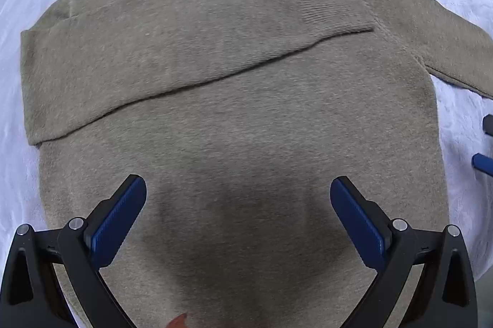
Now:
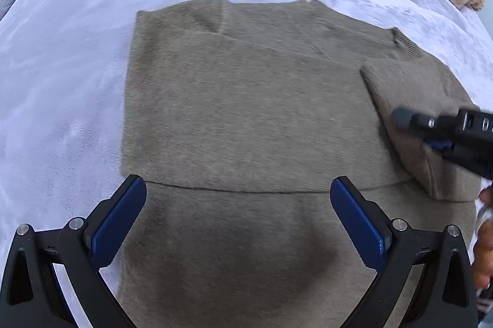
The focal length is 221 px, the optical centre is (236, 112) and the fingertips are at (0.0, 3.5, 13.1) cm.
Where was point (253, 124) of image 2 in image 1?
[93, 69]
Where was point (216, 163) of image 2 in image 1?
[73, 109]
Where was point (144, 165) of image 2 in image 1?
[36, 131]
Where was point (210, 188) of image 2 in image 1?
[72, 130]
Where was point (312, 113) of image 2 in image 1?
[132, 38]
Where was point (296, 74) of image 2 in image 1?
[123, 15]
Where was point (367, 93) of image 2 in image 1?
out of view
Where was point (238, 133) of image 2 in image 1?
[84, 80]
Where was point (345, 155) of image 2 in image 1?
[159, 59]
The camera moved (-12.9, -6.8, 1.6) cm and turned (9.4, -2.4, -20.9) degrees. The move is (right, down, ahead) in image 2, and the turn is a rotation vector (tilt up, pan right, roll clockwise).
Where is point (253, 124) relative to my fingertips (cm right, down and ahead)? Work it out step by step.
Match in image 1: (93, 69)
Lens distortion: too large to triangulate
Depth by eye: about 17.7 cm
Right of the camera = (x - centre x) * depth / focal length = (253 - 236) * 17.7 / 221 = 1.4 cm
Down from the camera = (y - centre y) * depth / focal length = (124 - 112) * 17.7 / 221 = 1.0 cm
Offset = (right, down, depth) - fingertips = (1.4, 1.0, 17.7) - (0.0, 3.5, 13.1) = (1.4, -2.5, 4.6) cm
Between the fingers? no
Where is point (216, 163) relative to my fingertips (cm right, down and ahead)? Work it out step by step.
Match in image 1: (73, 109)
Lens distortion: too large to triangulate
Depth by eye: about 16.2 cm
Right of the camera = (x - centre x) * depth / focal length = (216 - 236) * 16.2 / 221 = -1.5 cm
Down from the camera = (y - centre y) * depth / focal length = (163 - 112) * 16.2 / 221 = 3.7 cm
Offset = (right, down, depth) - fingertips = (-1.5, 3.7, 16.2) - (0.0, 3.5, 13.1) = (-1.5, 0.2, 3.1) cm
Between the fingers? no
